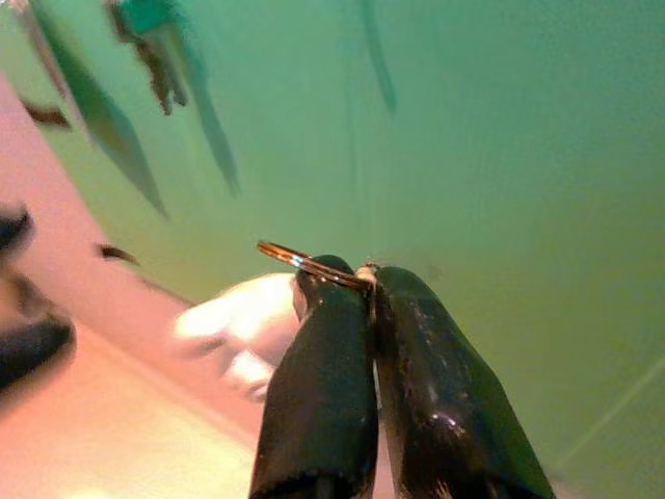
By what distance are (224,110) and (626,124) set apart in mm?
151

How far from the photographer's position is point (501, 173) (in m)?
0.138

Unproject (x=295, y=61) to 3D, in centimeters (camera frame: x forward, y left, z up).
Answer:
(15.1, 1.2, 6.5)

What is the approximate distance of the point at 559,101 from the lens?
0.374ft

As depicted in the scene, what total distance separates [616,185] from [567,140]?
0.020m

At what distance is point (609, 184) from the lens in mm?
122

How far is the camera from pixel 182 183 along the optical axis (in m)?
0.253

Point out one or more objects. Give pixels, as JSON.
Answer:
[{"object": "white fob", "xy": [238, 317]}, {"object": "key ring", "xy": [311, 263]}]

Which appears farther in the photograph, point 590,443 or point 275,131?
point 590,443

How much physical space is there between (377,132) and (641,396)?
0.155 meters

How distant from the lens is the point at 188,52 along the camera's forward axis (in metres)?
0.175

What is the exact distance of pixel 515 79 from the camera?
0.381ft

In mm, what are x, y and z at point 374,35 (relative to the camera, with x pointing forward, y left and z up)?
(129, -14, 64)

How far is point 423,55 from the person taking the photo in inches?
4.93

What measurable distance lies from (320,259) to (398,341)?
0.034 meters

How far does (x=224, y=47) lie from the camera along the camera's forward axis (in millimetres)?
164

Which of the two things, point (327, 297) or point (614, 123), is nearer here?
point (327, 297)

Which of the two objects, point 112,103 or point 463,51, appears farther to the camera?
point 112,103
